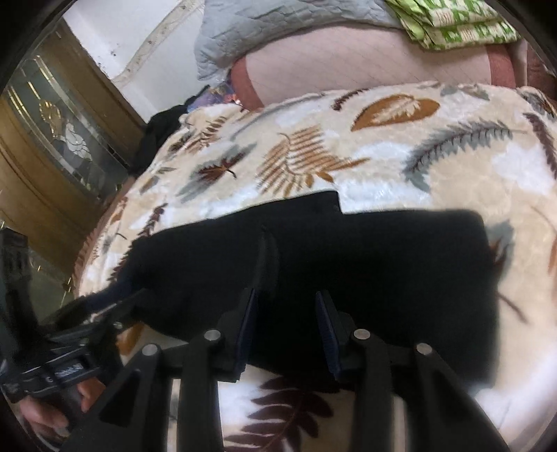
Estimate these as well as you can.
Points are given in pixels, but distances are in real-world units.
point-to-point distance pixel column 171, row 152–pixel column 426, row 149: 685 millimetres
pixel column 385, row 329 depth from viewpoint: 109 millimetres
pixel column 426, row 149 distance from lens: 191 millimetres
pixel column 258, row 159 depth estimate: 318 millimetres
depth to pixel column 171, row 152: 586 millimetres
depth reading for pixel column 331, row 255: 136 millimetres
